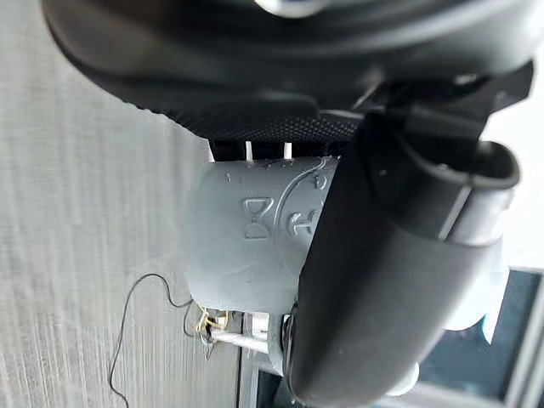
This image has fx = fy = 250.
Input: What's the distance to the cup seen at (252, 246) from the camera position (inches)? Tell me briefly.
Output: About 3.3 inches.
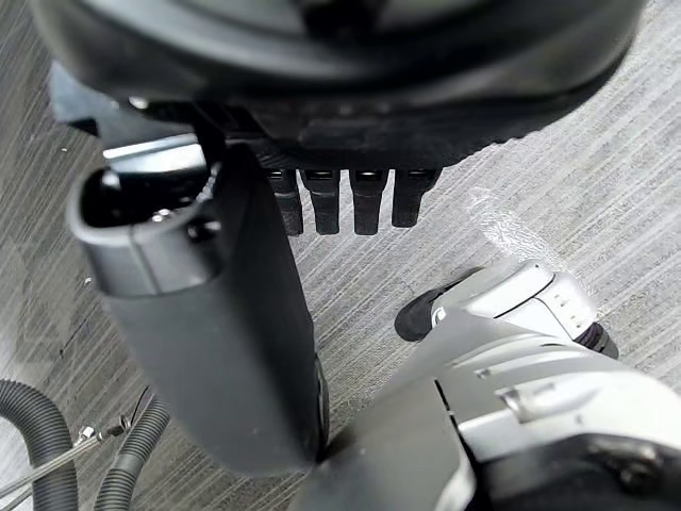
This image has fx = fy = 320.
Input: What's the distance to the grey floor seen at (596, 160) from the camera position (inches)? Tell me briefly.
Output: About 19.3 inches.
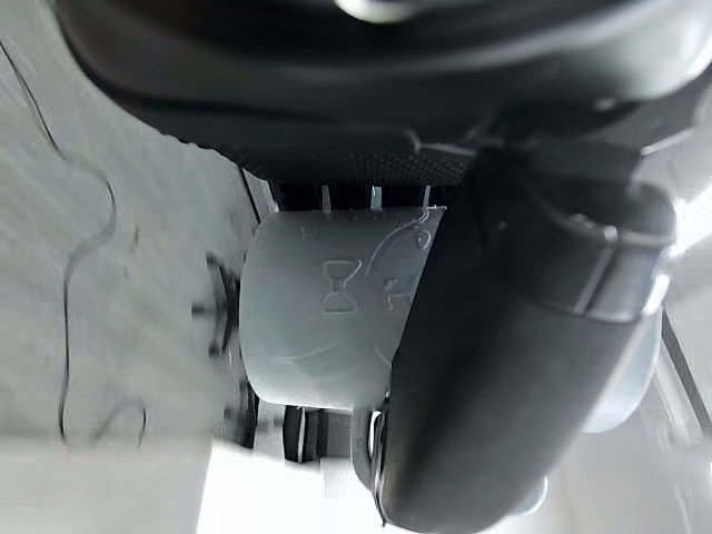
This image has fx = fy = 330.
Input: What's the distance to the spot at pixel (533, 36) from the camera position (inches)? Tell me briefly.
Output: About 1.4 inches.
